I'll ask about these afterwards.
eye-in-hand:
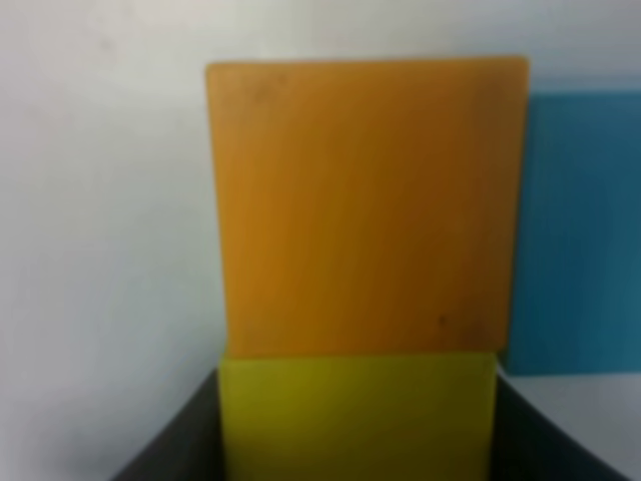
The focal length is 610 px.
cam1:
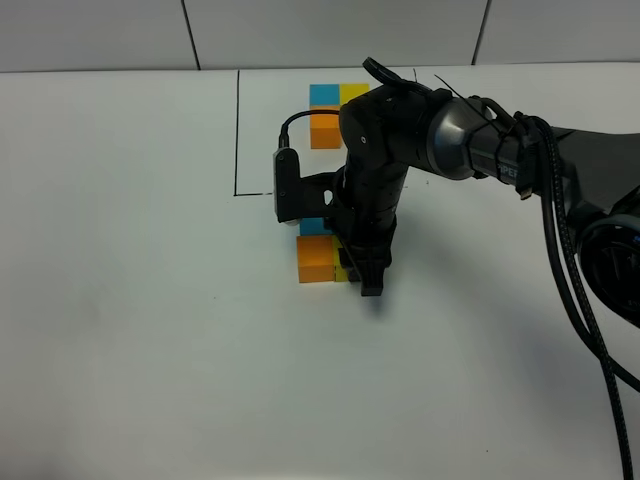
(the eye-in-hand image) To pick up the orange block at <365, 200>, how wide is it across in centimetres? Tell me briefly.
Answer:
The real-world width of the orange block at <365, 200> is close to 4.7 cm.
